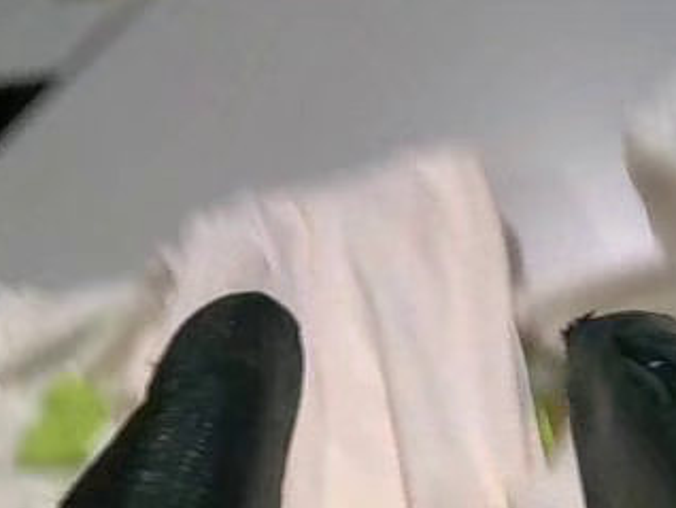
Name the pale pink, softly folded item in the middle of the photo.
A piece of cloth.

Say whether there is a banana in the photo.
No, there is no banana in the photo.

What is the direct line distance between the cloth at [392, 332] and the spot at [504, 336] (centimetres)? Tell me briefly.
Approximately 4.7 cm.

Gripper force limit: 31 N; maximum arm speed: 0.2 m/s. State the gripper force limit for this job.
The gripper force limit is 31 N.

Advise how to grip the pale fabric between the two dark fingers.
Pinch a fold of it gently but firmly, and lift slowly so that it doesn't slip or snag.

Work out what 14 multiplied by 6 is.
14 multiplied by 6 is 84.

